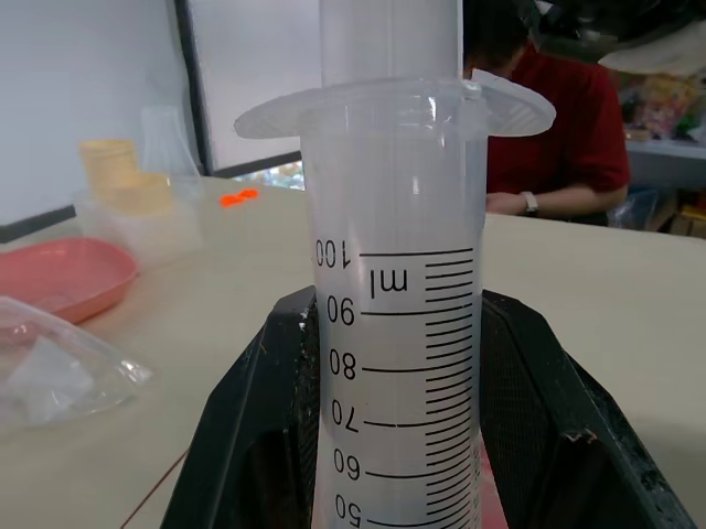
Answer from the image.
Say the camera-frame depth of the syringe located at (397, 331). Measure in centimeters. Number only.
7.8

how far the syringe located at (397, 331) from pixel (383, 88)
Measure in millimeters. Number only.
42

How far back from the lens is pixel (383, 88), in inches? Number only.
2.9

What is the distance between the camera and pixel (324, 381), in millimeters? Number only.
88

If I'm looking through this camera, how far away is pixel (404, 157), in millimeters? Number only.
75

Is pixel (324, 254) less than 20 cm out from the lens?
Yes

